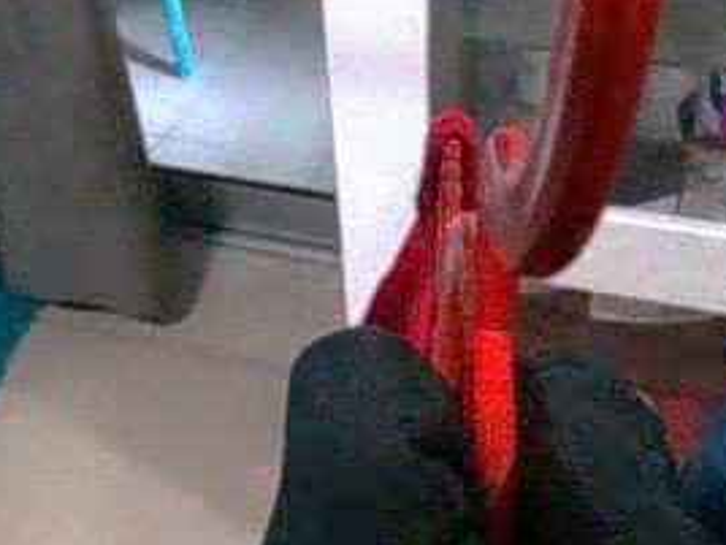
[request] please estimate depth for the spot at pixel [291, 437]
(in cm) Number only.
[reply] 7.7
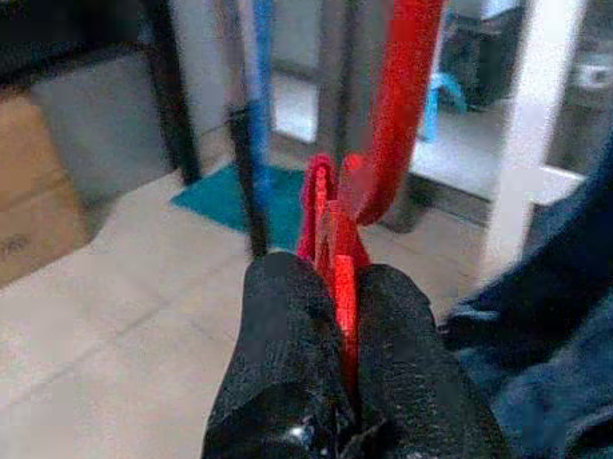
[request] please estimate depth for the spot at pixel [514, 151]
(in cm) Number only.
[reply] 83.3
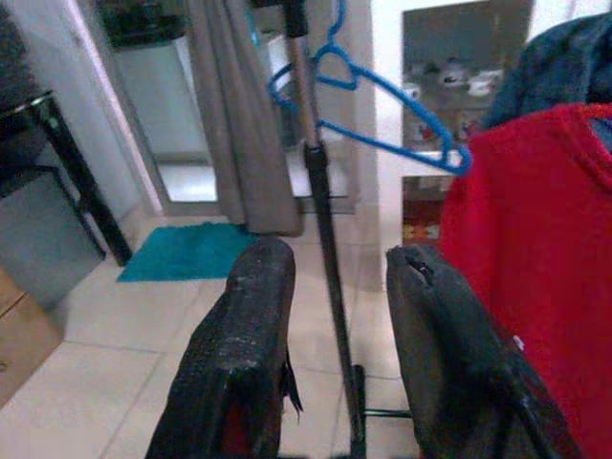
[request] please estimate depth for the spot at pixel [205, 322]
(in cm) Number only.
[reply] 7.0
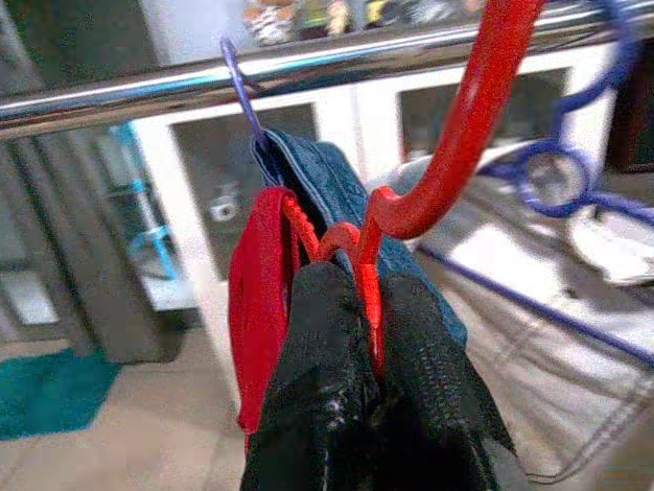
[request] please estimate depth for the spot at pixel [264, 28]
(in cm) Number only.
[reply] 95.6
